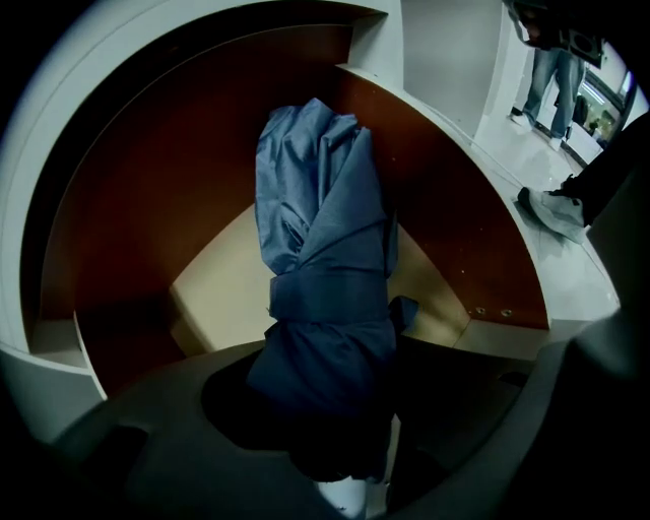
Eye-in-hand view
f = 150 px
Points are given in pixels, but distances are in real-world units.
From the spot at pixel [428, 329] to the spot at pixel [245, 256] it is 8.6 inches.
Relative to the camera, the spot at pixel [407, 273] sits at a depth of 6.4 inches.
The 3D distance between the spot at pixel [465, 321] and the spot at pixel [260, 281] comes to 10.1 inches.
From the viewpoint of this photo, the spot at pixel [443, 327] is 6.0 inches away.
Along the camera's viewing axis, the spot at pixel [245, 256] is 5.6 inches out.
